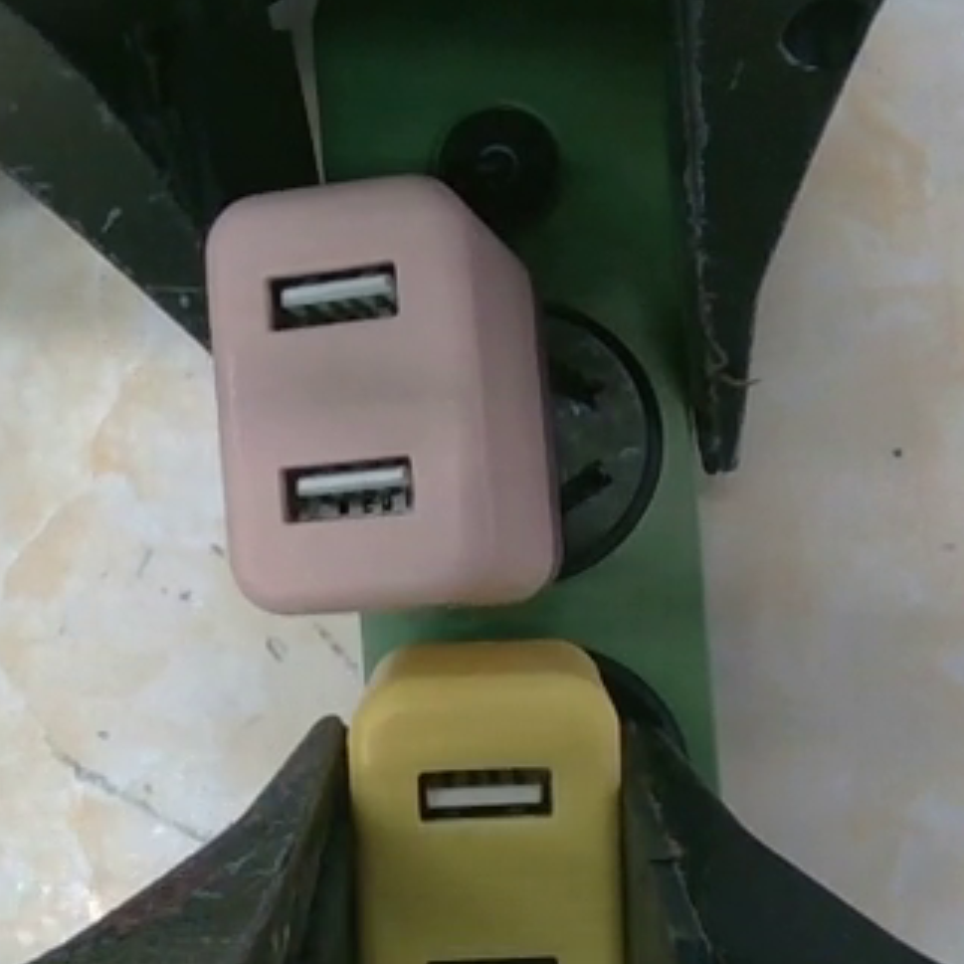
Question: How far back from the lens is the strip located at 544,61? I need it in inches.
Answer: 6.4 inches.

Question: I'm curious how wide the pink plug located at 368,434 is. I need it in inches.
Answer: 1.2 inches.

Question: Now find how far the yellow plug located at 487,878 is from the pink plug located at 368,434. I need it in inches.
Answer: 1.7 inches.

